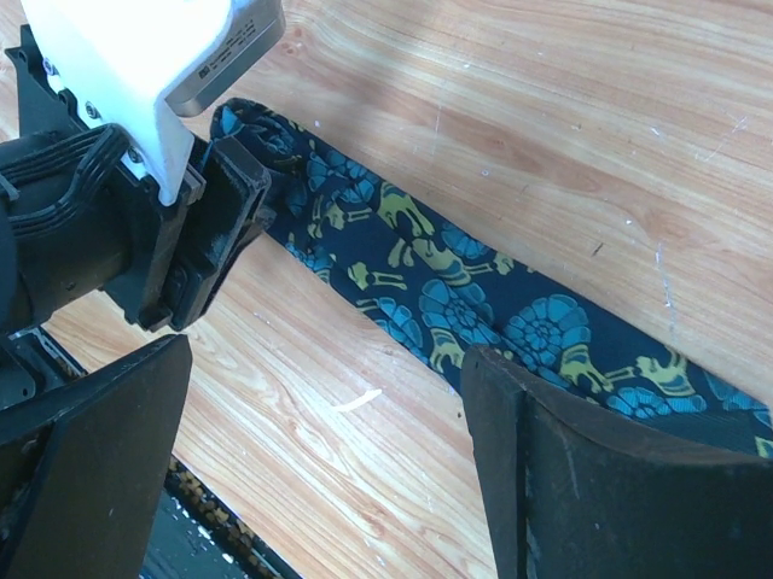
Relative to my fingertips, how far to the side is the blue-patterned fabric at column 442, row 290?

Estimate: 5.5 centimetres right.

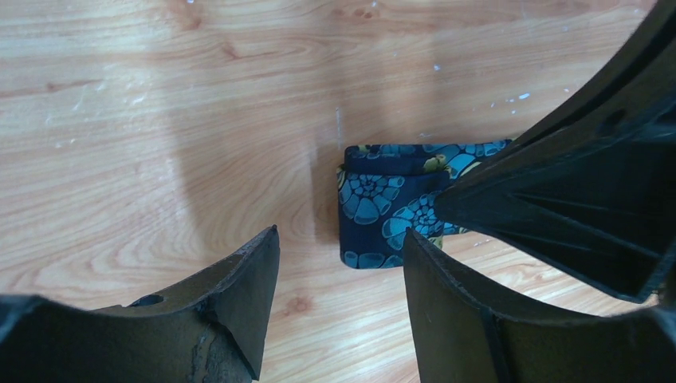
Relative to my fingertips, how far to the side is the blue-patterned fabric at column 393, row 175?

Estimate: 2.4 centimetres right.

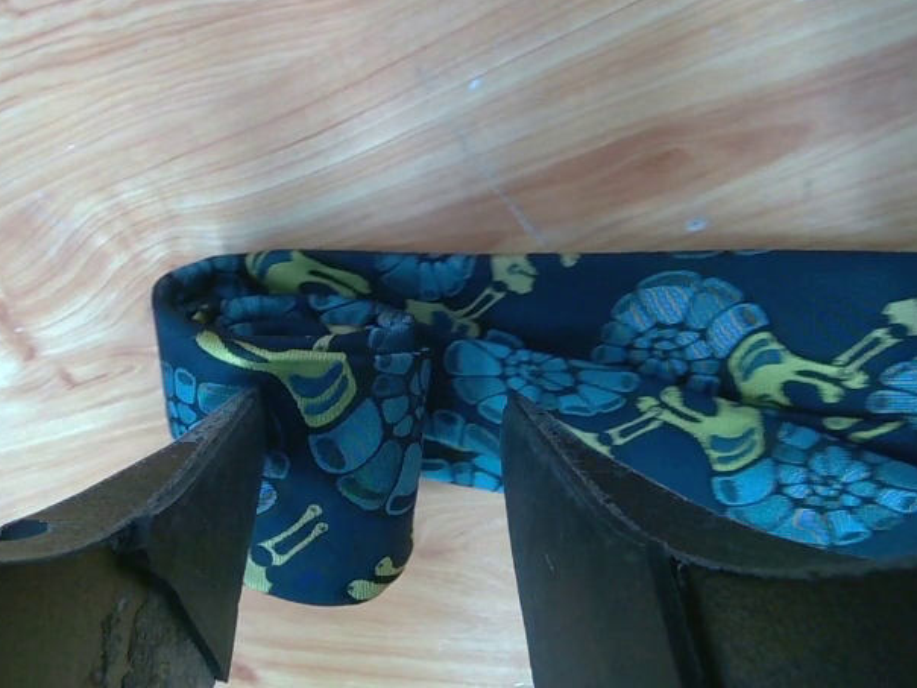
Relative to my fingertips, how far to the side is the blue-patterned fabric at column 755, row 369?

Estimate: 7.9 centimetres right.

